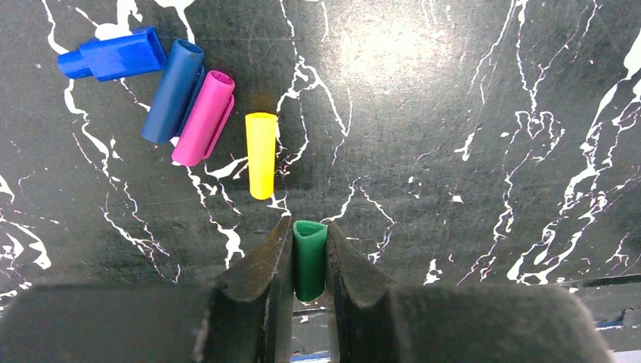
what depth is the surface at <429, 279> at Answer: Looks like 23.1 cm.
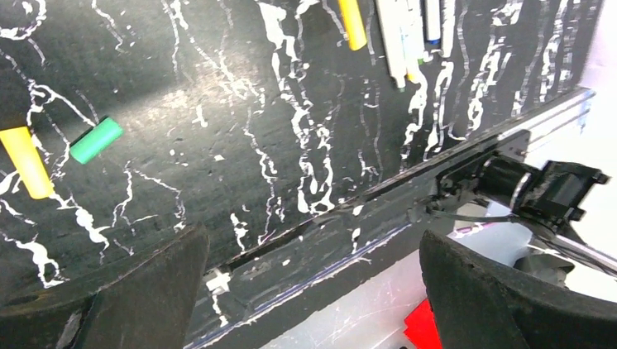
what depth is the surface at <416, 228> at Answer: Looks like 46.1 cm.
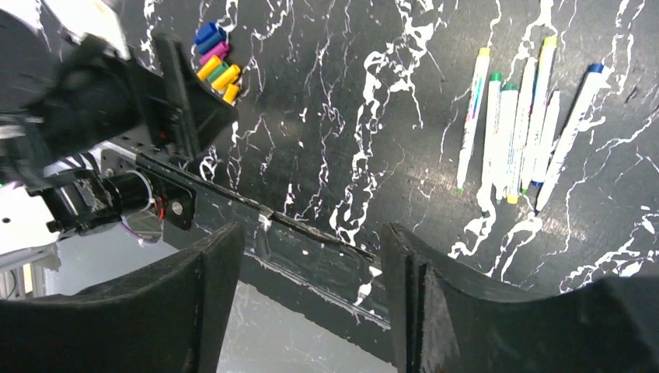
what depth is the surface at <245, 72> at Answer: Looks like 40.7 cm.
